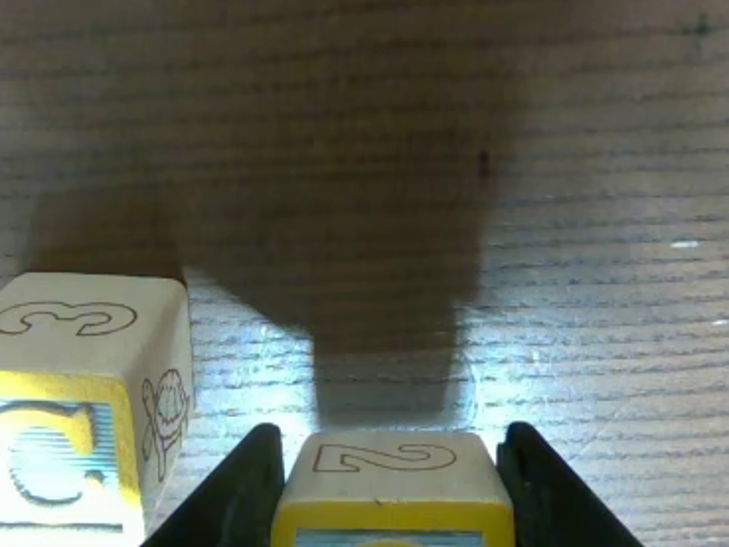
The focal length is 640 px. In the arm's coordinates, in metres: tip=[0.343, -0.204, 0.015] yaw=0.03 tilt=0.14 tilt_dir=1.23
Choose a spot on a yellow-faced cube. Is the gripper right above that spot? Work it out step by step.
Yellow-faced cube: at (392, 522)
Going straight down, the gripper lands at: (370, 378)
Offset right in the image ~ 0.000 m
Offset up in the image ~ 0.008 m, ignoring height (the point only appears below the landing spot because of the viewpoint)
Image right, in the arm's axes = (cos(yaw), sin(yaw)) = (cos(0.03), sin(0.03)) = (1.000, 0.030)
Image up, in the arm's axes = (-sin(yaw), cos(yaw)) = (-0.030, 1.000)
Move = offset right * image right + offset up * image up = 0.000 * (1.000, 0.030) + 0.008 * (-0.030, 1.000) = (0.000, 0.008) m
New position = tip + move = (0.343, -0.204) + (0.000, 0.008) = (0.343, -0.196) m
Distance to move = sqrt(0.000**2 + 0.008**2) = 0.008 m
Lined up (within 0.02 m)? 0.008 < 0.02, so yes
